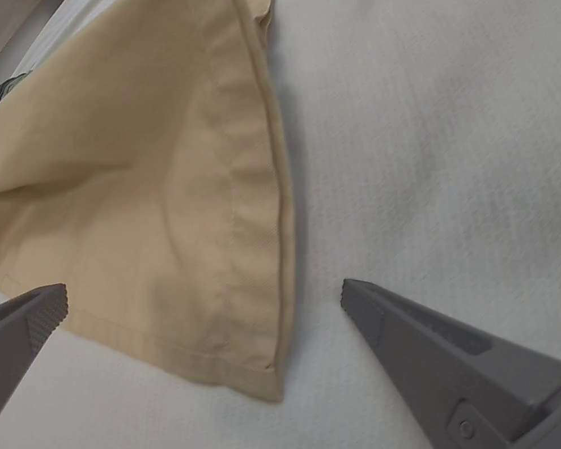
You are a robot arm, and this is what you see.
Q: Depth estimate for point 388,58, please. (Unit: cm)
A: Around 10.3 centimeters.
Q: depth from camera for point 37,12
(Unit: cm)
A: I'd say 67.9 centimeters.
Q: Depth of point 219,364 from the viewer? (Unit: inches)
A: That's 3.9 inches.
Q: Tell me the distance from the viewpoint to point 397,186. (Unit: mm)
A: About 92 millimeters.
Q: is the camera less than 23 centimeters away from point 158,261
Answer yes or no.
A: Yes.
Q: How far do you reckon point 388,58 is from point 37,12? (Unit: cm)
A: Around 135.3 centimeters.
